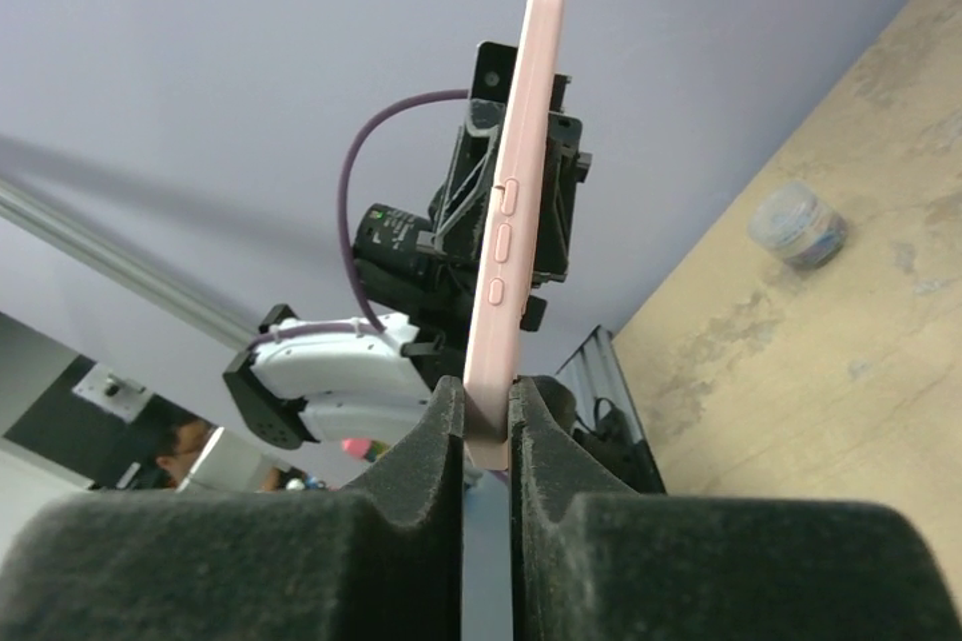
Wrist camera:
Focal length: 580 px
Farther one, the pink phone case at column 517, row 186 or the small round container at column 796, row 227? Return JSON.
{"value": "small round container"}
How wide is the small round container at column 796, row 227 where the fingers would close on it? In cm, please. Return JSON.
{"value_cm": 7.1}
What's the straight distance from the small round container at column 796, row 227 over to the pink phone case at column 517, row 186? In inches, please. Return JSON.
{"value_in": 16.1}
